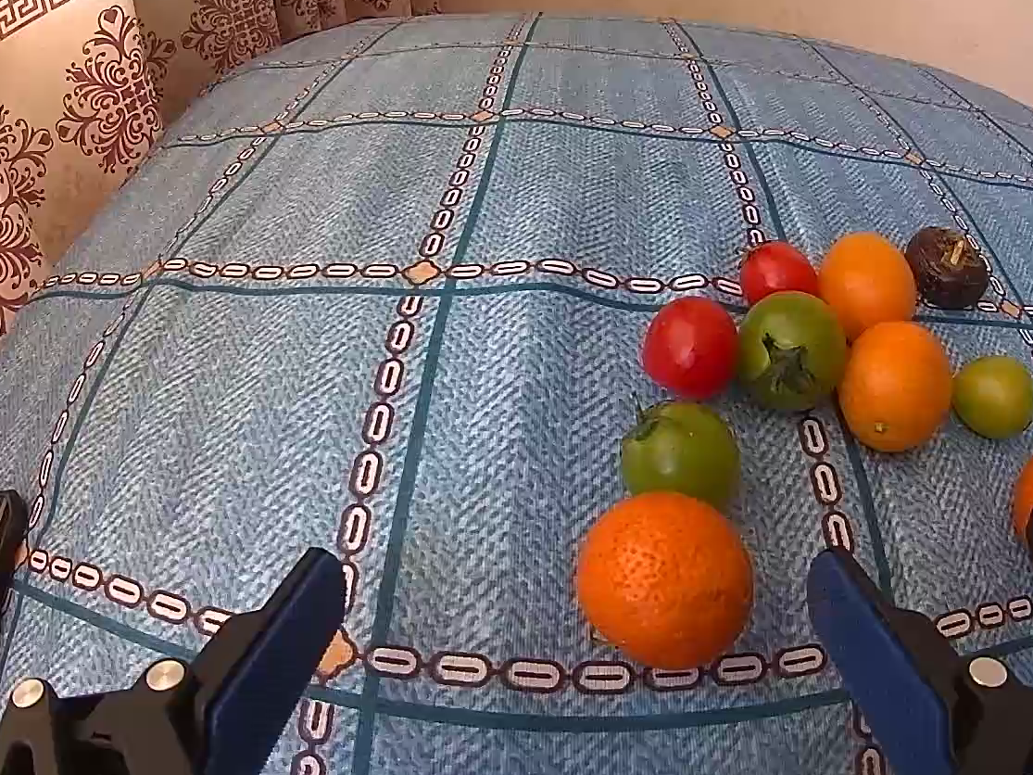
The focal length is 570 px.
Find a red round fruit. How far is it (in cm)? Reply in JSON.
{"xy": [688, 352], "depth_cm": 15.1}
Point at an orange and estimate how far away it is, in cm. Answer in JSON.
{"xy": [662, 578], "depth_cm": 9.9}
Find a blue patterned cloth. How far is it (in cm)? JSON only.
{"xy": [359, 315], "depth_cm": 17.9}
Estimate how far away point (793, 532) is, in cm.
14.1
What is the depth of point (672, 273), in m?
0.202
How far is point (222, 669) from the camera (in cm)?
6.5
